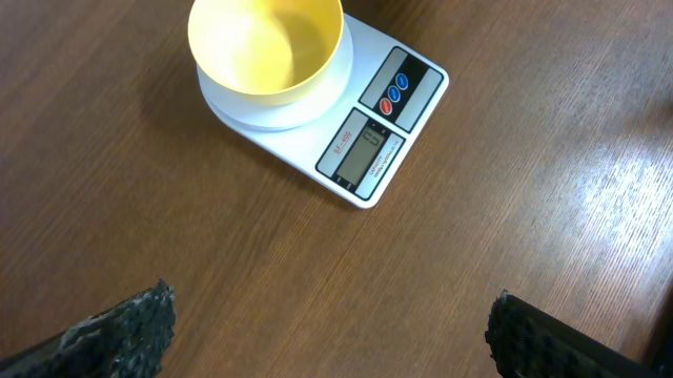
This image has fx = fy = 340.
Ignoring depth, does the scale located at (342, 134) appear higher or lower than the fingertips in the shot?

The scale located at (342, 134) is higher in the shot.

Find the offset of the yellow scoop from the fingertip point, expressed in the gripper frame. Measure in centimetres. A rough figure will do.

Looks like 7 centimetres to the left, 6 centimetres up and 26 centimetres forward.

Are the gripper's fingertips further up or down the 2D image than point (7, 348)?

The gripper's fingertips are further up in the 2D image.

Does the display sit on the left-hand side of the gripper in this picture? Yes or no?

no

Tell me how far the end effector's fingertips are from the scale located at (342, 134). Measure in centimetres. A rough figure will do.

22 centimetres, roughly.

